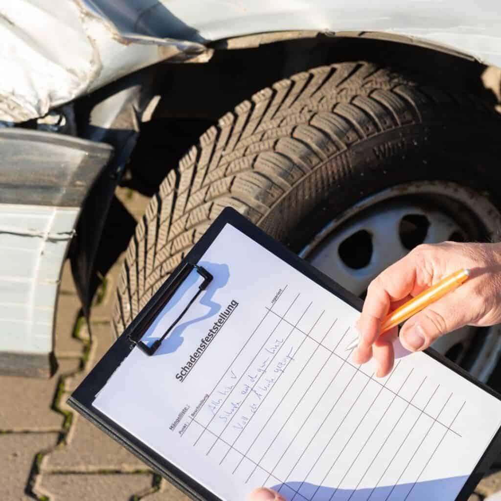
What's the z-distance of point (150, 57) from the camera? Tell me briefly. Roughly 109.5 cm from the viewpoint.
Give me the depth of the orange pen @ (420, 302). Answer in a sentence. It's about 90.7 cm away.
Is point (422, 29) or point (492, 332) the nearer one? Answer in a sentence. The closer one is point (422, 29).
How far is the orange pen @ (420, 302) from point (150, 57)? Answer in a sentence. It comes to 40.9 cm.
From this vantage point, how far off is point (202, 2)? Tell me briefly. Depth: 108.2 cm.
